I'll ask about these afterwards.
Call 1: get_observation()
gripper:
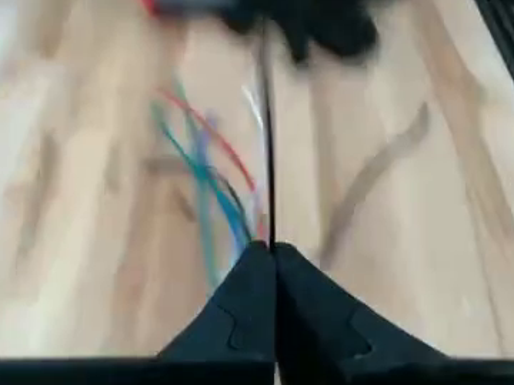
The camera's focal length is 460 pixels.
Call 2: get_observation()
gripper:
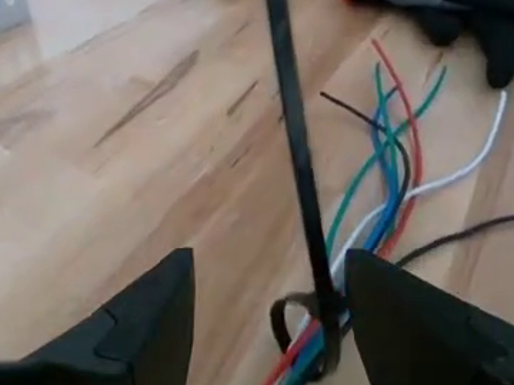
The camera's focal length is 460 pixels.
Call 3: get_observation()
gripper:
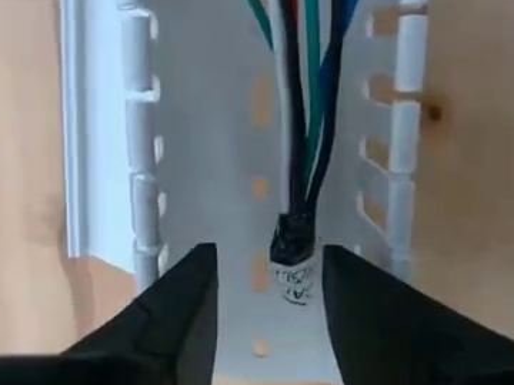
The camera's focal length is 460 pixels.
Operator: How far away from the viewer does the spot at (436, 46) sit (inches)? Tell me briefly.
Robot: Estimated at 4.5 inches.
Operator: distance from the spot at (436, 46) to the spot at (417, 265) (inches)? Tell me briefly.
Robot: Roughly 2.3 inches in a straight line.
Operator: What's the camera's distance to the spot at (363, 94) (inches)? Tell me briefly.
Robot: Close to 4.9 inches.
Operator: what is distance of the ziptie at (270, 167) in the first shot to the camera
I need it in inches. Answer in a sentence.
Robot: I'd estimate 10.9 inches.
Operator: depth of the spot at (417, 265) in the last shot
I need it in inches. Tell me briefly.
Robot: Maybe 5.1 inches.
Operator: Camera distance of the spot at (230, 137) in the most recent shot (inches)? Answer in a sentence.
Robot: I'd estimate 5.7 inches.
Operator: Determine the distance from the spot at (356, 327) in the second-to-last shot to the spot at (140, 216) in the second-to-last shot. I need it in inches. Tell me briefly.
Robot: approx 4.2 inches
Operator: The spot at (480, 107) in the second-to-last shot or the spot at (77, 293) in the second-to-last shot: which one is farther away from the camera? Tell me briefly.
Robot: Farther: the spot at (480, 107) in the second-to-last shot
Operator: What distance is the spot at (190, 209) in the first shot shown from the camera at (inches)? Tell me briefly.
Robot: About 10.1 inches.
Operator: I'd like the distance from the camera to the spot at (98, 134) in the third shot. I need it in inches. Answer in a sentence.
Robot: It's roughly 7.0 inches from the lens.
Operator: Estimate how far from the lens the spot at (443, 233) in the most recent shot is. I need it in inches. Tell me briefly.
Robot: 4.9 inches, roughly.
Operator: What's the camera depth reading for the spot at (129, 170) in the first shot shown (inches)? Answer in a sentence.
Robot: The camera is 10.7 inches from the spot at (129, 170) in the first shot shown.
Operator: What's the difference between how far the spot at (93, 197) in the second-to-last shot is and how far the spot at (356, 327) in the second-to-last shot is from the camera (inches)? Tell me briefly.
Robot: By about 3.3 inches.
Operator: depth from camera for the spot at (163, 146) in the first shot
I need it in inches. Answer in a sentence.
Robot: Its depth is about 11.2 inches.
